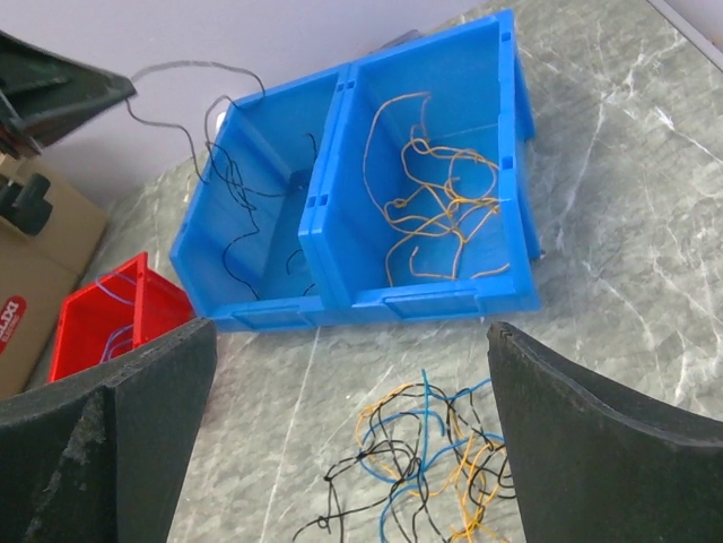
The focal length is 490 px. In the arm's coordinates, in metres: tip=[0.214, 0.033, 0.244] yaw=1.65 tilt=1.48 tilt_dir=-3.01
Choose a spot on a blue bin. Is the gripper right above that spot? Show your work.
Blue bin: at (456, 65)
Going straight down, the gripper lands at: (519, 479)
Error right in the picture ~ 0.018 m (measured parallel to the ground, though from here the point appears left of the landing spot)
Error up in the picture ~ 0.334 m
Picture right, in the arm's axes = (cos(yaw), sin(yaw)) = (cos(1.65), sin(1.65)) = (-0.079, 0.997)
Picture up, in the arm's axes = (-sin(yaw), cos(yaw)) = (-0.997, -0.079)
Move = error right * picture right + error up * picture up = 0.018 * (-0.079, 0.997) + 0.334 * (-0.997, -0.079) = (-0.334, -0.008) m
Target = tip + move = (0.214, 0.033) + (-0.334, -0.008) = (-0.120, 0.025) m
Length of the move = sqrt((-0.334)**2 + (-0.008)**2) = 0.334 m
Lined up (within 0.02 m)? 0.334 >= 0.02, so no
